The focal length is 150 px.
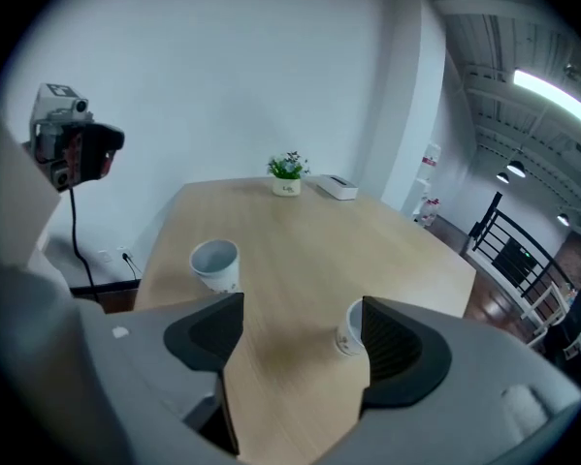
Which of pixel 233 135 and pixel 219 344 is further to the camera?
pixel 233 135

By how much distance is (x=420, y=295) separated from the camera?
0.264 meters

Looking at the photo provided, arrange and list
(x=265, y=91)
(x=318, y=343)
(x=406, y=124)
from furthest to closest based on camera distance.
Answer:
(x=406, y=124) > (x=265, y=91) > (x=318, y=343)

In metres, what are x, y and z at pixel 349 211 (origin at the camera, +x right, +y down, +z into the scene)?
(0.236, -0.082, 0.552)

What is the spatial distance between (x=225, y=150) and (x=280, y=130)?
0.302m

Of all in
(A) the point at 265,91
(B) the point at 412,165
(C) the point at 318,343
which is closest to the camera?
(C) the point at 318,343

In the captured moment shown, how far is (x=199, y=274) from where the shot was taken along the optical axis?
0.187 meters

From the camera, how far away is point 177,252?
30.2cm

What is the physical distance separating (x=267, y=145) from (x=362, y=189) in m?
0.811

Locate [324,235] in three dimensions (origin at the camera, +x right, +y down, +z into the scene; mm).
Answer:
(97, 10, 413)

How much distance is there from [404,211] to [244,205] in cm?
158.5

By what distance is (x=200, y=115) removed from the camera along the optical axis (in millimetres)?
494

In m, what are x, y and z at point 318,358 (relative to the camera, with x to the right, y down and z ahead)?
(0.039, 0.188, 0.177)

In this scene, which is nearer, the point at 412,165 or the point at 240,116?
the point at 240,116

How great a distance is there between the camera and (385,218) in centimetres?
54.0

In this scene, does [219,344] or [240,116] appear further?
[240,116]

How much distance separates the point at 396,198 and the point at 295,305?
1215 mm

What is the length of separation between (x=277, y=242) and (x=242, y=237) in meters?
0.094

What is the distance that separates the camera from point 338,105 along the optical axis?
2.134 ft

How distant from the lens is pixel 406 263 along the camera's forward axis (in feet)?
1.147

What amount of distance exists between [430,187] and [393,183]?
83.4cm

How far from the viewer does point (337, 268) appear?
0.320 meters

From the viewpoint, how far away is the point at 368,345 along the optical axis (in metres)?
0.067
